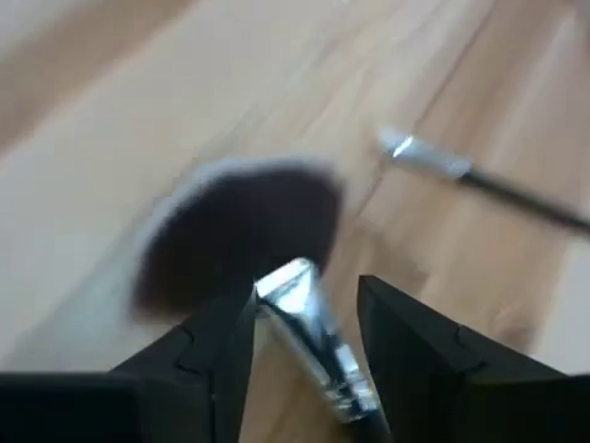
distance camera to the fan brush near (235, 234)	13 cm
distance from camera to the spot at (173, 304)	12 cm
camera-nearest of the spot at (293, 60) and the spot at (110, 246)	The spot at (110, 246)
